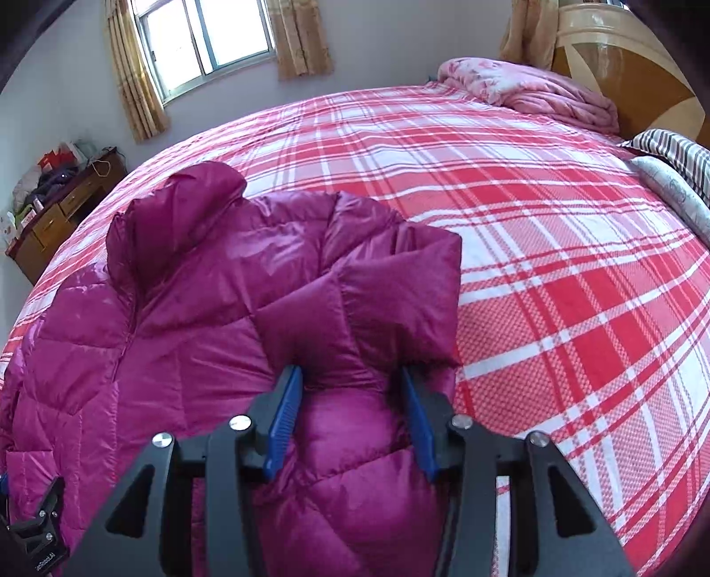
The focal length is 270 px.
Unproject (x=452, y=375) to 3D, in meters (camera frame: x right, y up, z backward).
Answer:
(0.046, -0.031, -0.107)

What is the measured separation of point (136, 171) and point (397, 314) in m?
1.323

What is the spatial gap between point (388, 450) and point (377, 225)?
11.7 cm

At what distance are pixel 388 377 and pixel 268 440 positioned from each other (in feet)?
0.190

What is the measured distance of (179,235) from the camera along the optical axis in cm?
15.5

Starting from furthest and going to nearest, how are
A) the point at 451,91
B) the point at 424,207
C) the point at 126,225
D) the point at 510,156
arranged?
the point at 451,91
the point at 510,156
the point at 424,207
the point at 126,225

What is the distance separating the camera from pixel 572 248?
0.496 ft

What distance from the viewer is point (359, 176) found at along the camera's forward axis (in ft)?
0.845

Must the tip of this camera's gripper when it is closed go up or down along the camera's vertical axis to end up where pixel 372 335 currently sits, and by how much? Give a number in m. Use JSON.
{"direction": "up", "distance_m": 0.023}

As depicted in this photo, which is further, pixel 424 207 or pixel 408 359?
pixel 424 207

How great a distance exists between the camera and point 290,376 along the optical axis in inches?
4.08

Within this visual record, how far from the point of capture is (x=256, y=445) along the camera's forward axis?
0.071 metres

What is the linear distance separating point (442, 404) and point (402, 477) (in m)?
0.031

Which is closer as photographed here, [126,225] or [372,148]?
[126,225]

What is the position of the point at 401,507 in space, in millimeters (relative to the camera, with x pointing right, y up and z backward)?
(19, -71, -73)

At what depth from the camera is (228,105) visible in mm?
1450

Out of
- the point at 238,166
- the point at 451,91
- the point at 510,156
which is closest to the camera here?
the point at 510,156

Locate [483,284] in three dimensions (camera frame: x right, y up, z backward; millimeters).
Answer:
(82, 11, -147)

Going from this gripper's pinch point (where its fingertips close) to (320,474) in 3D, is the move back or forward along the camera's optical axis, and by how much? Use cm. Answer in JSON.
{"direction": "back", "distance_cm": 4.4}

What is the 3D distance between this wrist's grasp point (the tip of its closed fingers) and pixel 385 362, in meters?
0.027

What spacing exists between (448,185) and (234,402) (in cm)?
24.1

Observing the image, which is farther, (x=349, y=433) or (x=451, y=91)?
(x=451, y=91)

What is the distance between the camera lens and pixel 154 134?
138.7 centimetres

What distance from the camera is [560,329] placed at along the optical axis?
117 mm

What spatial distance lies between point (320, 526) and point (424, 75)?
2.159 metres

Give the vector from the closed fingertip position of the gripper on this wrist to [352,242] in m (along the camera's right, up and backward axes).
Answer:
(0.002, 0.070, -0.018)

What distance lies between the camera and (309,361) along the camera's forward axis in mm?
114
